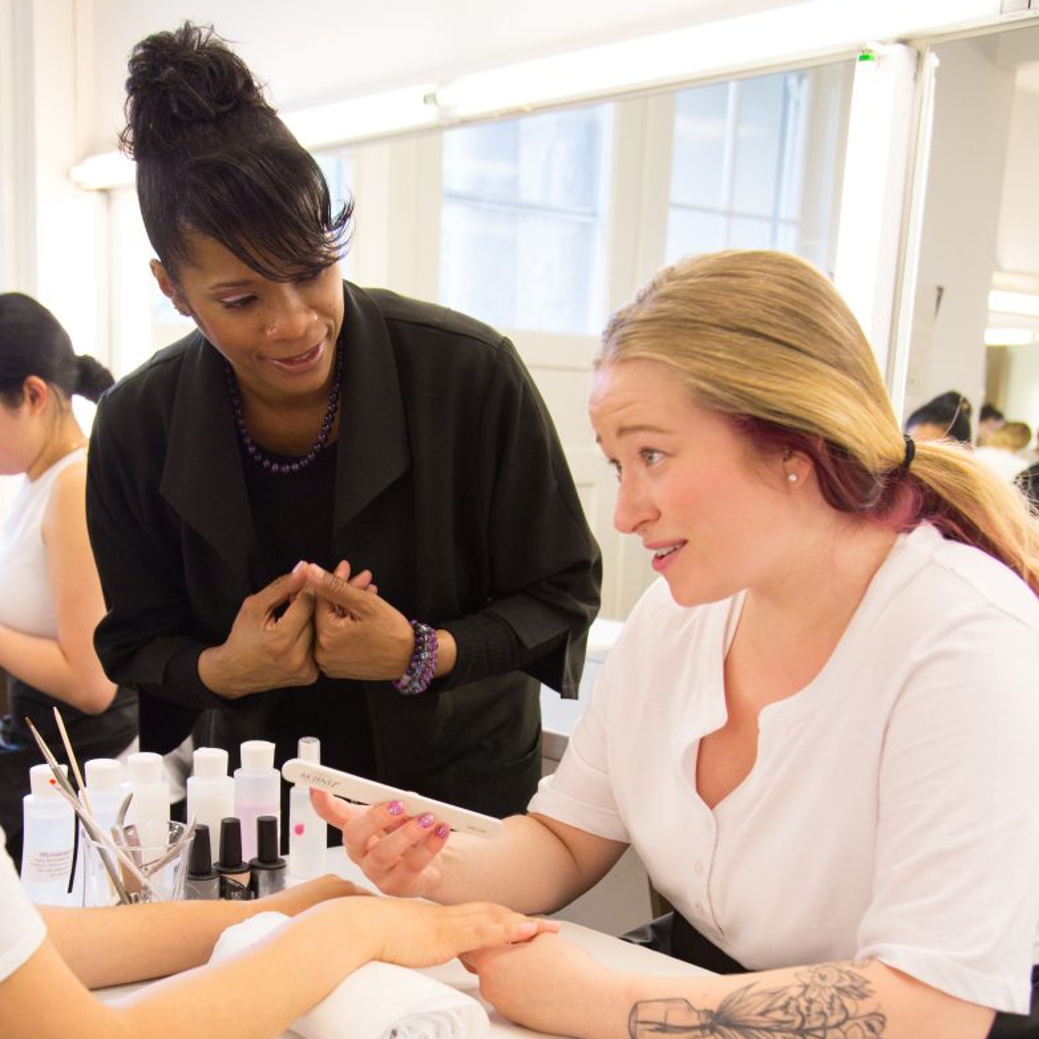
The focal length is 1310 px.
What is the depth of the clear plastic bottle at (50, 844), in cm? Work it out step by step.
Edge pixels: (48, 766), (47, 905)
Actual span: about 16.2 cm
Span in the image = sqrt((48 - 47)^2 + (905 - 766)^2) = 139 px
Distance from the camera = focal length * actual span / span in the image = 1310 * 16.2 / 139 = 152.7 cm
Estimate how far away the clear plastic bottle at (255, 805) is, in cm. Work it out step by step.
Edge pixels: (254, 740), (253, 858)
Actual span: about 14.7 cm
Span in the image = sqrt((254 - 253)^2 + (858 - 740)^2) = 118 px
Distance from the camera = focal length * actual span / span in the image = 1310 * 14.7 / 118 = 163.2 cm
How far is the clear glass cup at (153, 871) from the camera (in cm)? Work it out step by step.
Edge pixels: (80, 863), (188, 862)
Actual span: about 11.4 cm
Span in the image = sqrt((188 - 80)^2 + (863 - 862)^2) = 108 px
Distance from the camera = focal length * actual span / span in the image = 1310 * 11.4 / 108 = 138.3 cm
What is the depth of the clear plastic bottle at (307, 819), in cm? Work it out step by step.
Edge pixels: (305, 737), (307, 880)
Actual span: about 17.2 cm
Span in the image = sqrt((307 - 305)^2 + (880 - 737)^2) = 143 px
Distance from the camera = focal length * actual span / span in the image = 1310 * 17.2 / 143 = 157.6 cm
